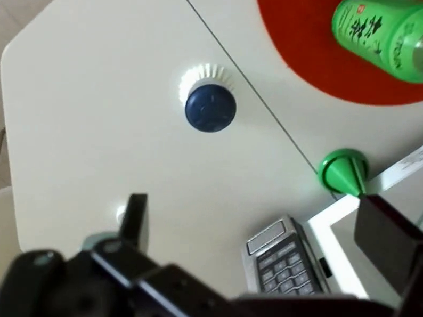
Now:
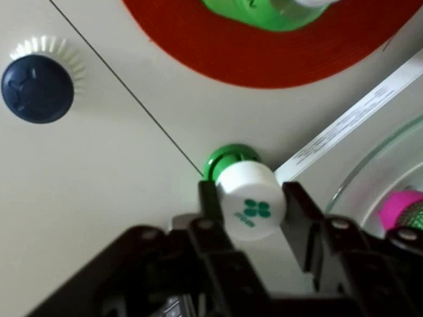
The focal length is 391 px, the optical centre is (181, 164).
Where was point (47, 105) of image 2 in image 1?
[217, 120]
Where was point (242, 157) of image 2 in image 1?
[353, 160]
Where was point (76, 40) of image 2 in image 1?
[230, 65]
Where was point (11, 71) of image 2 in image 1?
[195, 96]
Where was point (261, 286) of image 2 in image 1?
on the gripper
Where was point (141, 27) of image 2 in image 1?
[282, 57]
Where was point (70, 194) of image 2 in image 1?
[208, 182]
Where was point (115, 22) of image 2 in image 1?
[262, 53]
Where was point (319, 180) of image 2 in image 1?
[422, 184]
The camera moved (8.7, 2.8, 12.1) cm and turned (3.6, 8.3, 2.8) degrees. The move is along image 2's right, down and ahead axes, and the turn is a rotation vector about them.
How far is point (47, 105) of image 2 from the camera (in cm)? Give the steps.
In image 1: (217, 120)
Lens distortion: small
Corrected for the turn = (217, 120) rotated by (-3.6, -8.3, -2.8) degrees = (159, 145)
Disparity in x = 159 - 47 = 112 px
Pixels from centre = 159 - 181 = -22 px
Depth = (focal length * move right - pixels from centre * move ahead) / disparity = (391 * 8.7 - (-22) * 12.1) / 112 = (3401.7 - (-266.2)) / 112 = 3667.9 / 112 = 32.7 cm
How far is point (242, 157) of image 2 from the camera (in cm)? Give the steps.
In image 1: (353, 160)
Lens distortion: small
Corrected for the turn = (353, 160) rotated by (-3.6, -8.3, -2.8) degrees = (289, 178)
Disparity in x = 289 - 242 = 47 px
Pixels from centre = 289 - 181 = 108 px
Depth = (focal length * move right - pixels from centre * move ahead) / disparity = (391 * 8.7 - 108 * 12.1) / 47 = (3401.7 - 1306.8) / 47 = 2094.9 / 47 = 44.6 cm
